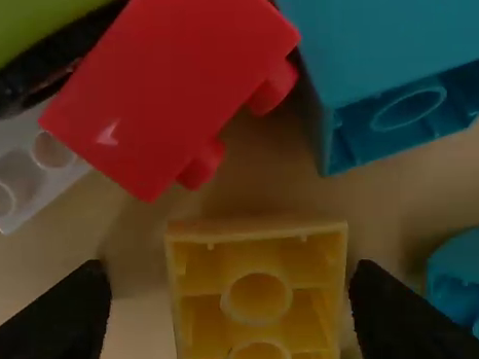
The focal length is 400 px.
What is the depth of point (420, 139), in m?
0.079
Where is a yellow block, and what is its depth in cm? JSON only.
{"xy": [258, 297], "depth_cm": 7.9}
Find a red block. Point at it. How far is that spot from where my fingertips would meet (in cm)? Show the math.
Where the fingertips would meet: pixel (227, 283), depth: about 9.5 cm
Red block: pixel (177, 67), depth: about 5.2 cm
Forward = object depth - fingertip depth = 5.2 - 9.5 = -4.3 cm
Right of the fingertips: about -0.7 cm
Down from the fingertips: about -4.3 cm
Distance = sqrt(forward^2 + right^2 + down^2) = sqrt((-4.3)^2 + (-0.7)^2 + (-4.3)^2) = 6.1 cm
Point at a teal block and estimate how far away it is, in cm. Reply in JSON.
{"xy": [397, 10], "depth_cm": 5.8}
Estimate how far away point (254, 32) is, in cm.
5.1
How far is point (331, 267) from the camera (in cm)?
7.5
